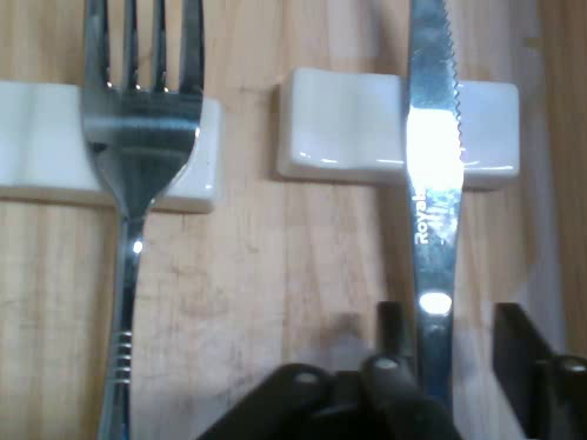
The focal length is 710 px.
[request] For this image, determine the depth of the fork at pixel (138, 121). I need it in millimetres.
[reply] 199 millimetres.
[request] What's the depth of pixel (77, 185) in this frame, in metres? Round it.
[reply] 0.20 metres.
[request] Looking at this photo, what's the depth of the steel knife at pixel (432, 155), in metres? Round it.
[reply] 0.21 metres.
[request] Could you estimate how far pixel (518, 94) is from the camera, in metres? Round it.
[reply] 0.22 metres.
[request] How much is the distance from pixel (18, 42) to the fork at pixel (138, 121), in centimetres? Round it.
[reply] 6 centimetres.
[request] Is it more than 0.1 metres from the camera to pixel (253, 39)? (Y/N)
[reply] Y.
